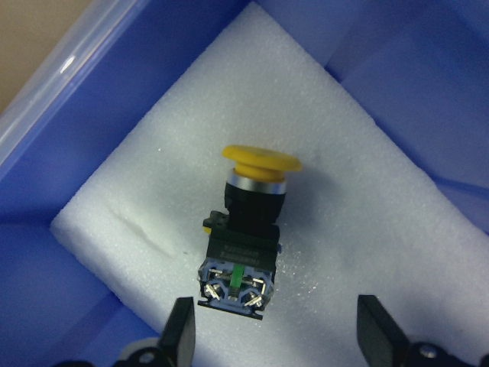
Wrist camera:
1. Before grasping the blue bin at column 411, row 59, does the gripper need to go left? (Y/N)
N
